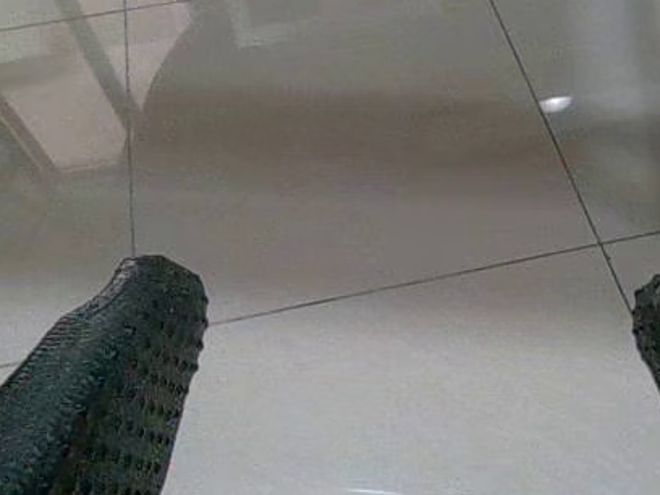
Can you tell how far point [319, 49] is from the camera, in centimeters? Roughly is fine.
The depth is 91 cm.

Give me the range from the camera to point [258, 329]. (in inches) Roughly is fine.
28 in or so.

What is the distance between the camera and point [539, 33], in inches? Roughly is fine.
The camera is 35 in from point [539, 33].

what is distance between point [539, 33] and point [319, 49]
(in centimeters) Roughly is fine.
Close to 31 cm.

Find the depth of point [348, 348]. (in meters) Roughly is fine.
Approximately 0.70 m.

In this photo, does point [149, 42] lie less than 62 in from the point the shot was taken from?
Yes.

